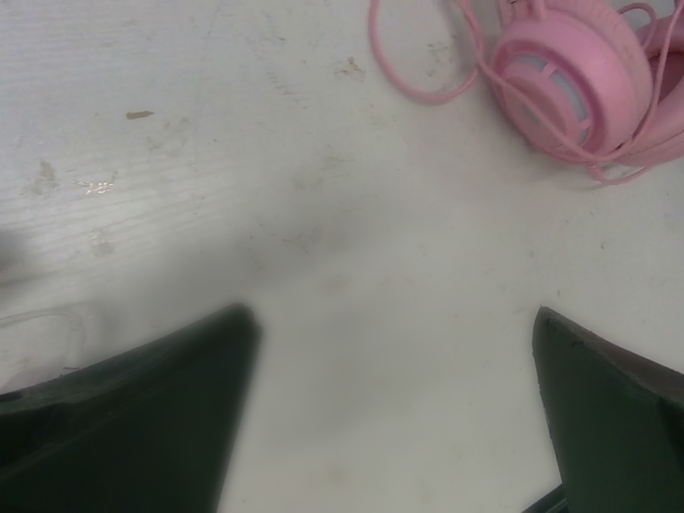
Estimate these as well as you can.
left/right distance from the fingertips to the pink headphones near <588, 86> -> Right: 10.5cm
